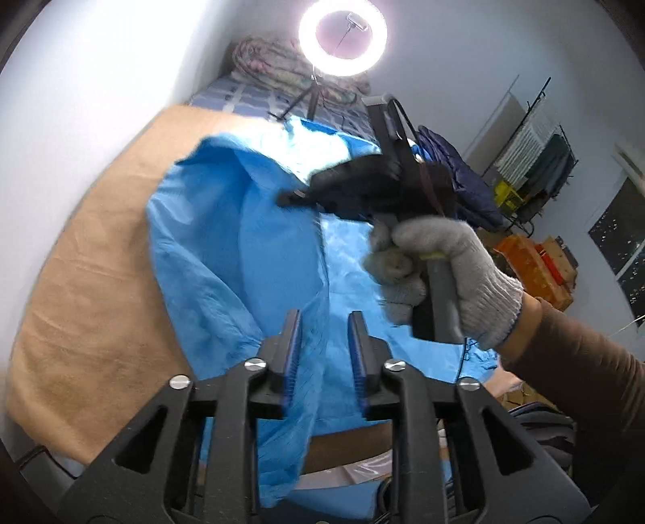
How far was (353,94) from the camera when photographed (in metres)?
1.12

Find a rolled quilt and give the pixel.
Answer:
[281, 68]

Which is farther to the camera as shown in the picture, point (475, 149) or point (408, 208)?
point (475, 149)

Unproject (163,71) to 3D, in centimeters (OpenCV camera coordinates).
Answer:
(-39.0, -45.4, 38.5)

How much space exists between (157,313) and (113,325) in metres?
0.05

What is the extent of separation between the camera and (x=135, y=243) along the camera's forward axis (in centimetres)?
23.6

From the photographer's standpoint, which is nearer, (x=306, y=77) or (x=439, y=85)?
(x=306, y=77)

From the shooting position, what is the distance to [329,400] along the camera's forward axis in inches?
8.69

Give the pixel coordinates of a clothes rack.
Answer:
[536,161]

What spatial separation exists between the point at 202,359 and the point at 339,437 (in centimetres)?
15.5

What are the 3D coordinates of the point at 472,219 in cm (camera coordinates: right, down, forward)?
(43.6, -10.9, 62.8)

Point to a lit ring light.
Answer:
[343, 38]

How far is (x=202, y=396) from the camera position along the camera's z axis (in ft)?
0.21

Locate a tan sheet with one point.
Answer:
[93,290]

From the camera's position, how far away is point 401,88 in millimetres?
1474

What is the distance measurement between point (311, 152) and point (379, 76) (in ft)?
4.40

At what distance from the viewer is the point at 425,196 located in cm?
16.2

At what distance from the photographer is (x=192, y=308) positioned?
208mm

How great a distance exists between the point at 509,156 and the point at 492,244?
2.877 feet

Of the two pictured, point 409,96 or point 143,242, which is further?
point 409,96

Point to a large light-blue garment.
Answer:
(241, 250)

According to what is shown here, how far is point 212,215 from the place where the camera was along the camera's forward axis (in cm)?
29.6
